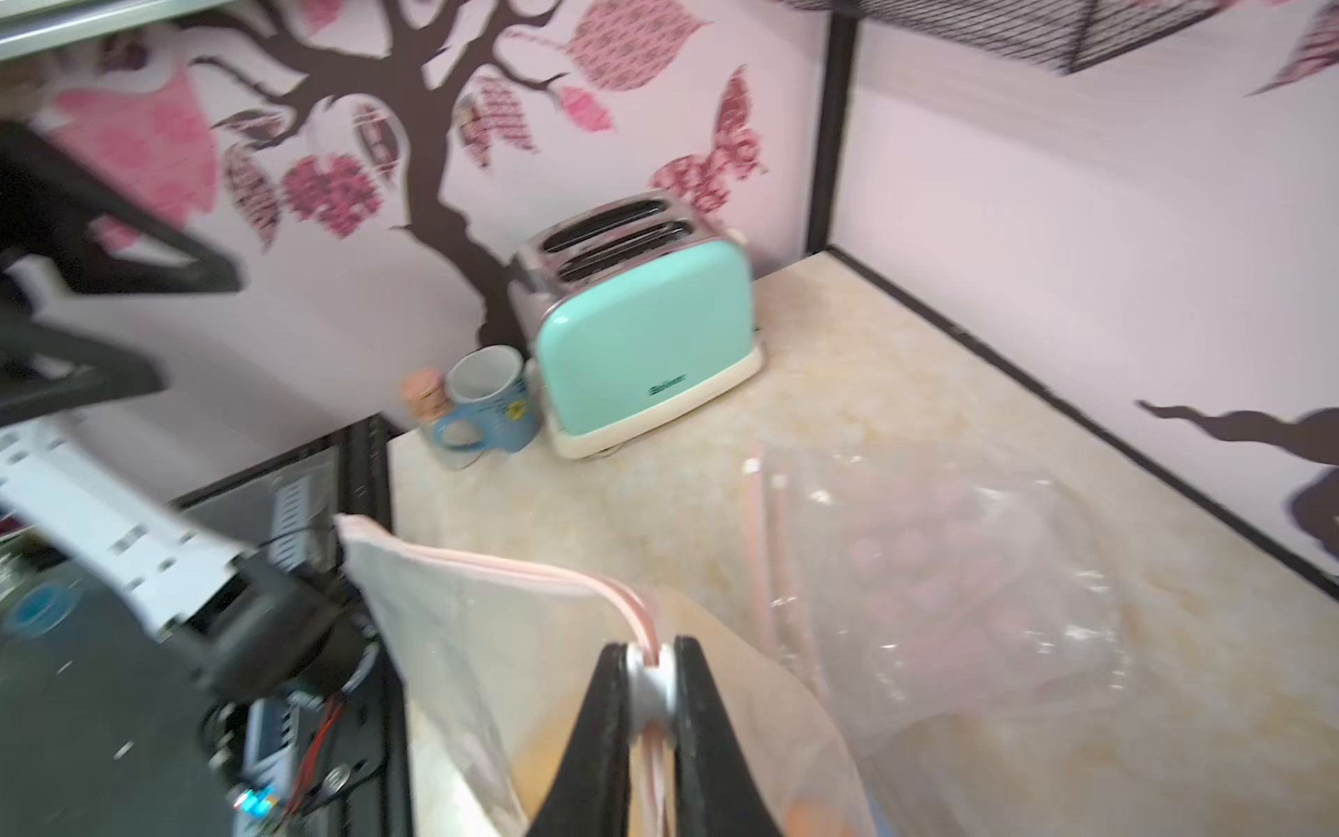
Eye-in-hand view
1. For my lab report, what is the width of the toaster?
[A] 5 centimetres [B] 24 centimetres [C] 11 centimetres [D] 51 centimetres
B
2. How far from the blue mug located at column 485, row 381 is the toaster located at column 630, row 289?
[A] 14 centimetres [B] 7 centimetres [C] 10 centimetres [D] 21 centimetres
D
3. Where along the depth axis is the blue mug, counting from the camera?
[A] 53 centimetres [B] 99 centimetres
A
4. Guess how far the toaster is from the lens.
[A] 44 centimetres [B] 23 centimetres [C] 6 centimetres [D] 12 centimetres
A
